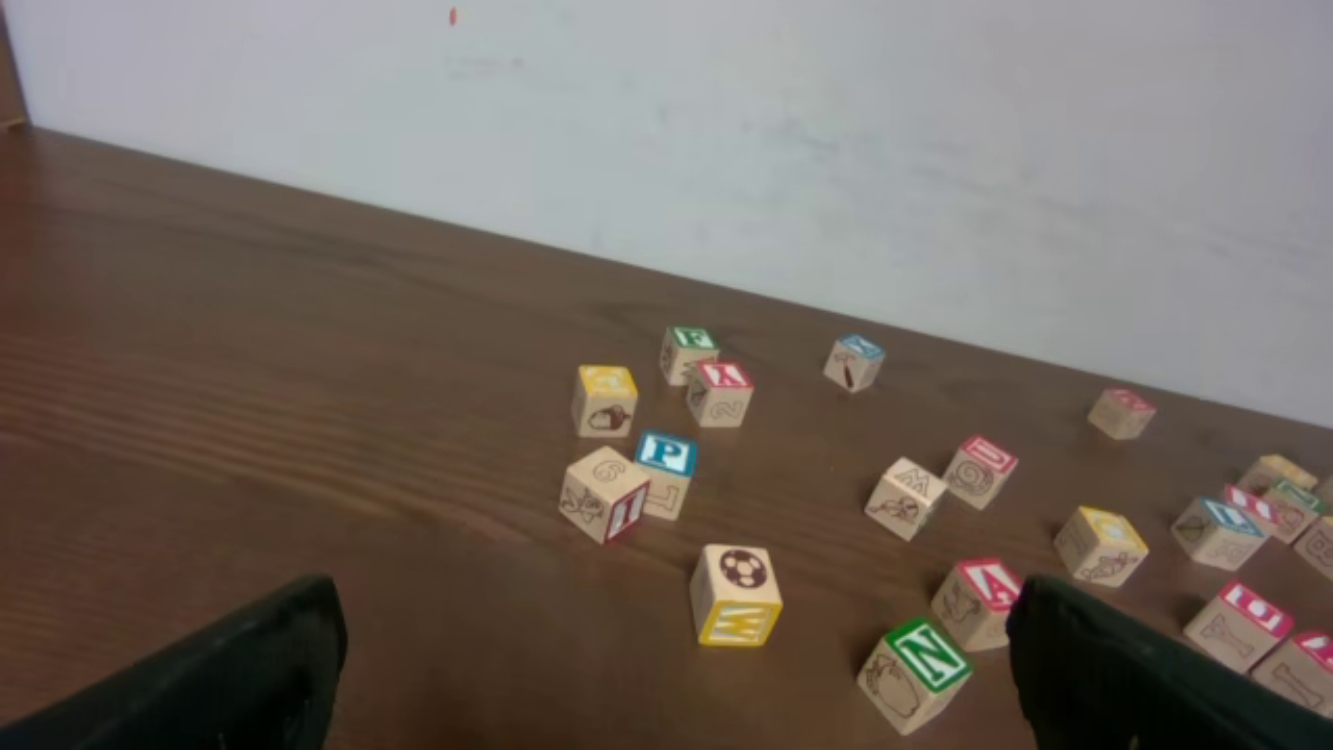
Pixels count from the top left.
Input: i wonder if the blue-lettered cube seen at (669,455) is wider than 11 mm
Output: yes
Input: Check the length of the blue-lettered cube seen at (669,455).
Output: 41 mm
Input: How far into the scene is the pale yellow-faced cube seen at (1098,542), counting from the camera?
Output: 370 mm
